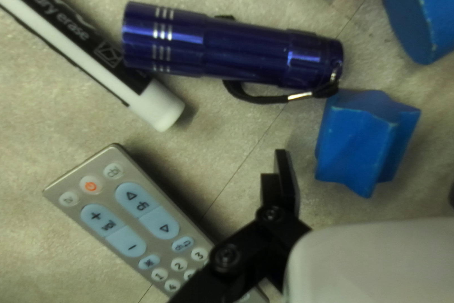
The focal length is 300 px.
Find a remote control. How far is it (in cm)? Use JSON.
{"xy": [139, 208], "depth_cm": 15.4}
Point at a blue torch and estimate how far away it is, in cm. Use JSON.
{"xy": [248, 53], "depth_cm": 11.7}
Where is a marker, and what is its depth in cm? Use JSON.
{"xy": [94, 53], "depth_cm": 11.7}
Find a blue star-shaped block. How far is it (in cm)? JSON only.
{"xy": [358, 140], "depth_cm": 13.2}
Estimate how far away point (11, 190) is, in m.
0.165
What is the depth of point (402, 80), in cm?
15.5
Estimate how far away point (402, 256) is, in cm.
7.1
